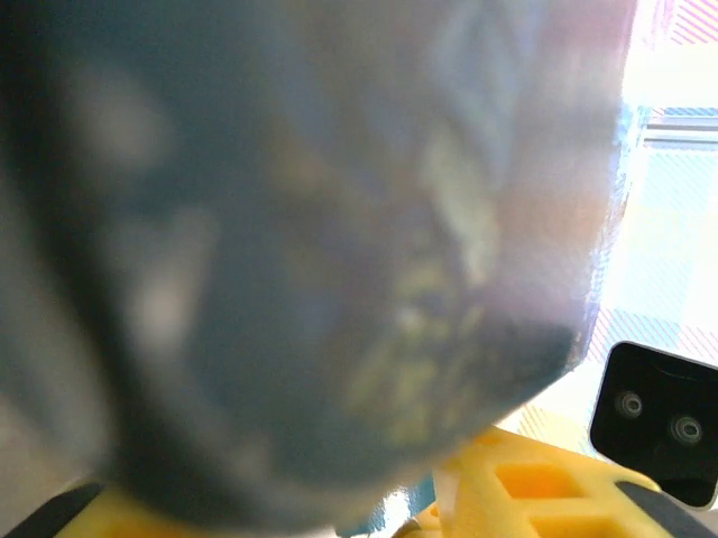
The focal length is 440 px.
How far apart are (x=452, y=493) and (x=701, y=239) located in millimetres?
757

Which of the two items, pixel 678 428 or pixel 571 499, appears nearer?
pixel 571 499

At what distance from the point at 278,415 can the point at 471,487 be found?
31 mm

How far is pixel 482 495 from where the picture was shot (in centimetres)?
6.1

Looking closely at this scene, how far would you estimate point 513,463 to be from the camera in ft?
0.230

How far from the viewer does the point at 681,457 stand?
13.2 cm

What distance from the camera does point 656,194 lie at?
0.687m

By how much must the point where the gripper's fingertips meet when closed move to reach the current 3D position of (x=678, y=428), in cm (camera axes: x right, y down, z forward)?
(10.0, 1.4, 4.2)

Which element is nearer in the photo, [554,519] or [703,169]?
[554,519]

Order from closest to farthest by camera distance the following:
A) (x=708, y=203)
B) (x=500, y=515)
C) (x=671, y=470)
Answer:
(x=500, y=515), (x=671, y=470), (x=708, y=203)

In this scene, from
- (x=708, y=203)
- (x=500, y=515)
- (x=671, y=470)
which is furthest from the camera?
(x=708, y=203)

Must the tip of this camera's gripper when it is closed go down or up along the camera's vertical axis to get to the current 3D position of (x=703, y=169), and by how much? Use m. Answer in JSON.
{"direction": "up", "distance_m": 0.190}

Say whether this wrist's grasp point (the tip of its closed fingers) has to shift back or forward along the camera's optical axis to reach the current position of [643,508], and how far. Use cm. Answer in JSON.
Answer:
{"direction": "back", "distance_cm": 3.6}

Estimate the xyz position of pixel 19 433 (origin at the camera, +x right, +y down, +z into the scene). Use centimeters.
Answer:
(-5.5, 2.7, 7.2)

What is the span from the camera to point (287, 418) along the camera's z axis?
0.069 m

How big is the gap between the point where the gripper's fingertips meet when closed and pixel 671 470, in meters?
0.109

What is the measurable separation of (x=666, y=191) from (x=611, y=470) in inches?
30.65

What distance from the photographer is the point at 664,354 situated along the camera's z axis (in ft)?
0.461

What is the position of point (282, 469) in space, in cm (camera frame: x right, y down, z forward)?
(-1.1, 3.2, 7.1)

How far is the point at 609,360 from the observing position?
156 mm

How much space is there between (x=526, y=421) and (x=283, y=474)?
68.2 centimetres

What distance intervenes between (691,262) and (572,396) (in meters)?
0.261

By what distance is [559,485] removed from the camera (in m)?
0.067

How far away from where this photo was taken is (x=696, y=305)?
0.618 metres

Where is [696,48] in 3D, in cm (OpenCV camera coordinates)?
(43.4, -28.1, 55.2)

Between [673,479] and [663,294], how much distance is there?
62.1 centimetres

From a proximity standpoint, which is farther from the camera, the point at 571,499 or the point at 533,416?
the point at 533,416
